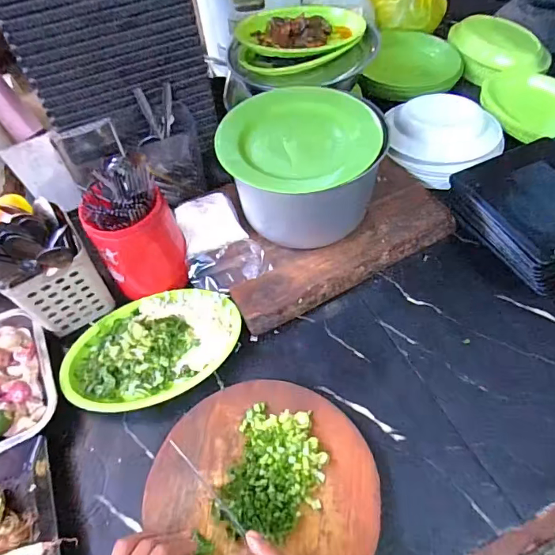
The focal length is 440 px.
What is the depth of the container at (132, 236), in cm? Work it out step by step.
Opposite edges: (110, 159), (181, 288)
Physical size ~ 20.7 cm
Size in the image = sqrt((181 - 110)**2 + (288 - 159)**2) = 147 px
Depth = focal length * physical size / size in the image = 440 * 20.7 / 147 = 62.0 cm
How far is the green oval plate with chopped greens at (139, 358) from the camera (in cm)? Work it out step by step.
Opposite edges: (60, 386), (241, 317)
Physical size ~ 26.6 cm
Size in the image = sqrt((241 - 60)**2 + (386 - 317)**2) = 194 px
Depth = focal length * physical size / size in the image = 440 * 26.6 / 194 = 60.3 cm
